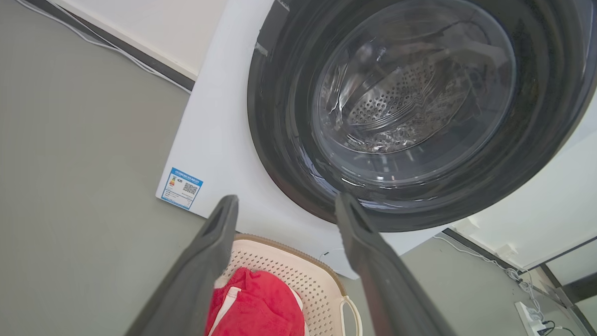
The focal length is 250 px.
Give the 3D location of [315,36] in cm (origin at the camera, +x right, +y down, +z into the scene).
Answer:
(2.5, -18.9, 34.7)

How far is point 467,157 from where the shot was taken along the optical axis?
17.80 inches

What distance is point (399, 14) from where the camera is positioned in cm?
33.4

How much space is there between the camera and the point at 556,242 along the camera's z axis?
43.31 inches

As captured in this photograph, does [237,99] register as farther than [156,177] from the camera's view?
No

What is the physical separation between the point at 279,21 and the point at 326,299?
566 mm

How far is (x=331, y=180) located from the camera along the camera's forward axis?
47.2 cm

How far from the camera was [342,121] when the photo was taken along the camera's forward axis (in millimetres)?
446

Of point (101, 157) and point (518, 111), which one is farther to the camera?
point (101, 157)

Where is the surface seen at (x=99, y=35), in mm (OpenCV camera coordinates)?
(-747, -496, 847)

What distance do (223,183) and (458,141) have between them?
47.7 cm

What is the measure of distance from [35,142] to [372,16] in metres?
0.752

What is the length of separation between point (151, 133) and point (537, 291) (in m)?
1.837

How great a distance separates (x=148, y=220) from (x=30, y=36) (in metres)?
0.758

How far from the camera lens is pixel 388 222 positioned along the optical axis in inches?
19.71

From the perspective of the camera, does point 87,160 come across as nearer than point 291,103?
No

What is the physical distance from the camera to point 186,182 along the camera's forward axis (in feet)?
1.788

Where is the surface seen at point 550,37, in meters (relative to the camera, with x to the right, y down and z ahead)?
(0.315, -0.163, 0.292)

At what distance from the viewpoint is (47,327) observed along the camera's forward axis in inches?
13.54

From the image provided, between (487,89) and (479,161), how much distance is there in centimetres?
13.1

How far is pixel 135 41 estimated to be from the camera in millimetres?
865
